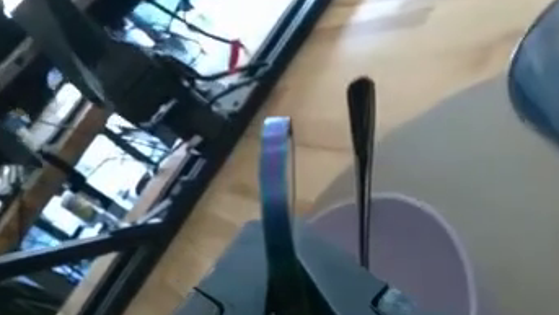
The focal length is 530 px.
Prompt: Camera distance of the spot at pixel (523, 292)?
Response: I'd say 0.279 m.

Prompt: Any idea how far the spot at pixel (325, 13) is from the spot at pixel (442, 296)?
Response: approx 0.486 m

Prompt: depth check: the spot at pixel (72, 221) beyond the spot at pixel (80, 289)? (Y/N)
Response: Y

